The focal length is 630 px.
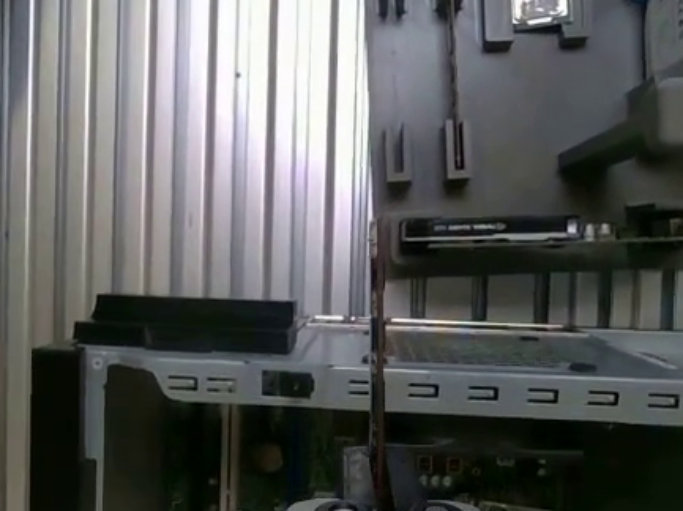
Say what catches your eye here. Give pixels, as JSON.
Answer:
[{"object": "ram", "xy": [376, 346]}]

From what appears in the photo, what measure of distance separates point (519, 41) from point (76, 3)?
287 millimetres

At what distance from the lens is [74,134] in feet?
1.33

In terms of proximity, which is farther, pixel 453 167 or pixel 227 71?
pixel 227 71

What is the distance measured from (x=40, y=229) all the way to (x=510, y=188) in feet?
1.00

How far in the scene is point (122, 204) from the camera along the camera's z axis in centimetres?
40.7

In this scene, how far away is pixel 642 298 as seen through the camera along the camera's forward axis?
1.302 feet

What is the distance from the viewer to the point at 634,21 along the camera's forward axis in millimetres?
387

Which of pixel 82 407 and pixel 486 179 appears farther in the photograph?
pixel 486 179

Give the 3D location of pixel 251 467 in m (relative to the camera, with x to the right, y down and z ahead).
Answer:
(-0.057, 0.133, 0.386)

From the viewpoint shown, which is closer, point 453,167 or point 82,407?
point 82,407

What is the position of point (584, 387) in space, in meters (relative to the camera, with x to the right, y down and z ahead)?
(0.089, 0.048, 0.228)

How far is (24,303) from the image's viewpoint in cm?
40.9

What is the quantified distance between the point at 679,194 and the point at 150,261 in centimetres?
33.6

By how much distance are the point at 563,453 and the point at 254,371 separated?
126 mm

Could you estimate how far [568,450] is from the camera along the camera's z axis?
9.65 inches

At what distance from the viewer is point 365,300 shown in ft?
1.31

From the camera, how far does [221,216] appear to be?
403mm
